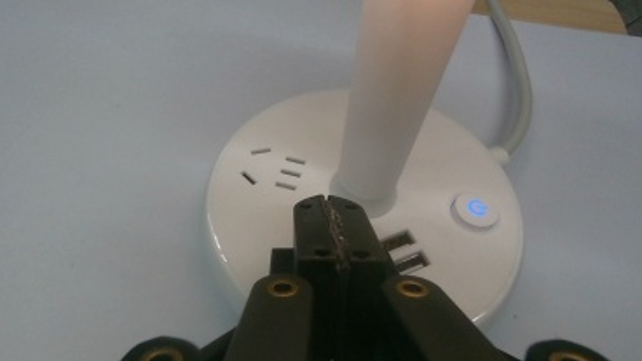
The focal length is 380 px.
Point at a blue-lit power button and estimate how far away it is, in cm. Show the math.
Location: (473, 208)
Endpoints: (452, 206), (498, 215)
Size in pixels = sqrt((498 - 452)^2 + (215 - 206)^2) = 47 px
True size: about 1.7 cm
Depth = focal length * true size / size in pixels = 380 * 1.7 / 47 = 13.7 cm
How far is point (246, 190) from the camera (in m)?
0.140
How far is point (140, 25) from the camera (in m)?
0.243
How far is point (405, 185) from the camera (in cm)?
14.2
